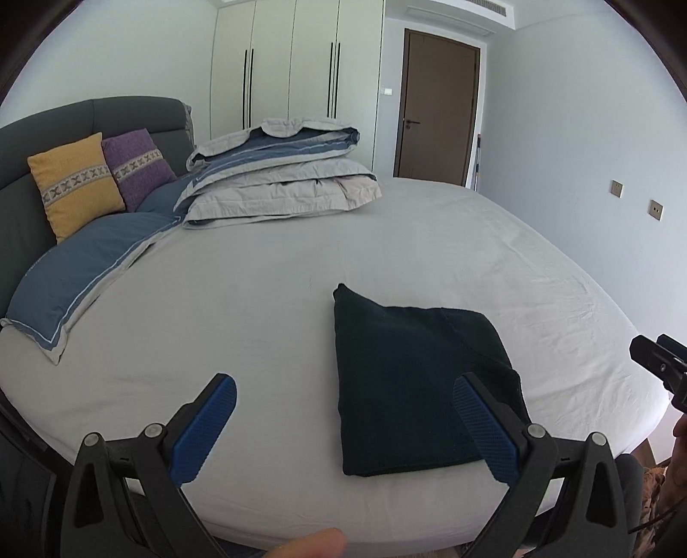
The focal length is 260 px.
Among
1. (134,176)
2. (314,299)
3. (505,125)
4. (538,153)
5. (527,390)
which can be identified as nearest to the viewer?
(527,390)

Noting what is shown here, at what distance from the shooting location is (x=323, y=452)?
0.821 feet

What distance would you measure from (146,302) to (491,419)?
60.8 cm

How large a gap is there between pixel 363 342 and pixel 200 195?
80.0cm

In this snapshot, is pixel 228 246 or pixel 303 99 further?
pixel 303 99

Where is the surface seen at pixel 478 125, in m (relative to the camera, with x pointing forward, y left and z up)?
(2.254, -1.522, 1.935)

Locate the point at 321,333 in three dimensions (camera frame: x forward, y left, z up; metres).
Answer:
(0.408, 0.037, -0.060)

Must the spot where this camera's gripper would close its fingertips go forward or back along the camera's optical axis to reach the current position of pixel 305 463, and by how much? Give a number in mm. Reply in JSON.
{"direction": "forward", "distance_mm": 108}

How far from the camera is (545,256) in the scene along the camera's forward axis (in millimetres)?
691

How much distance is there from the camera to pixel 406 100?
2.18 metres

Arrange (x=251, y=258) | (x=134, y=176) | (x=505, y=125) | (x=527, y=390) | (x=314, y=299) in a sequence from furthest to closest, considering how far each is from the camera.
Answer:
(x=505, y=125), (x=134, y=176), (x=251, y=258), (x=314, y=299), (x=527, y=390)

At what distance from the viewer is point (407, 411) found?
0.850 feet

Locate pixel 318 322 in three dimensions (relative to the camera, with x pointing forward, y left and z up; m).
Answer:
(0.428, 0.043, -0.045)

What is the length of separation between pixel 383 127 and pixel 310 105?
2.664 ft

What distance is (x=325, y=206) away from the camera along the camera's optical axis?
822 millimetres

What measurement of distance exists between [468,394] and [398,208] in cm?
94.0

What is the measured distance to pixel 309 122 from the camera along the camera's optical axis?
0.80 m

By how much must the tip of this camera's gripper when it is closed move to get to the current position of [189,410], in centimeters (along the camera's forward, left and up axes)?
(-5.4, 5.5, -0.7)

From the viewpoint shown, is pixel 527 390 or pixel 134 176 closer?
pixel 527 390

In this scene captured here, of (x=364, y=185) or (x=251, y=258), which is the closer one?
(x=251, y=258)

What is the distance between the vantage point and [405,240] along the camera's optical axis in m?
0.71

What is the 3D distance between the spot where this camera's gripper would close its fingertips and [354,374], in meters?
0.18

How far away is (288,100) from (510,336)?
2.56 metres

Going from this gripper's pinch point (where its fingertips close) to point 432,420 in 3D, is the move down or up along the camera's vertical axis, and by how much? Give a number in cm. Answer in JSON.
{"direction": "down", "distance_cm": 9.9}

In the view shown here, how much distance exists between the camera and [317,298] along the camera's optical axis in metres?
0.48

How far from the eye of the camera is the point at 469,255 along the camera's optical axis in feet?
2.17

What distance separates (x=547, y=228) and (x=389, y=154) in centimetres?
177.2
